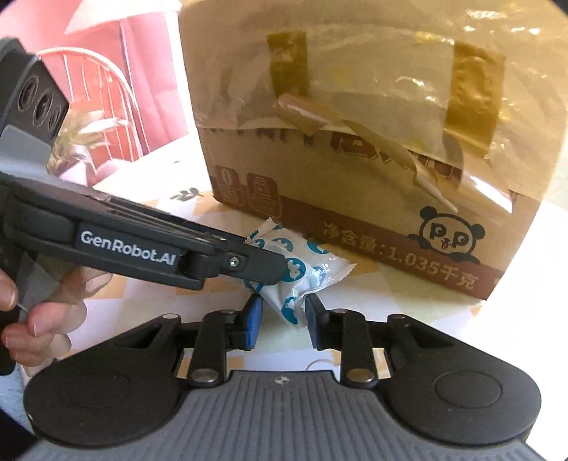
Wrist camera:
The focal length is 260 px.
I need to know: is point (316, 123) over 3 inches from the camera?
yes
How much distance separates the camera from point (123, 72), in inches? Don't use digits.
fifteen inches
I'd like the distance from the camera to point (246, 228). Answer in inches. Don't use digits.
ten inches
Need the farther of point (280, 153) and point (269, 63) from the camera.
point (280, 153)
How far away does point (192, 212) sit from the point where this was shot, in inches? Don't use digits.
eleven inches
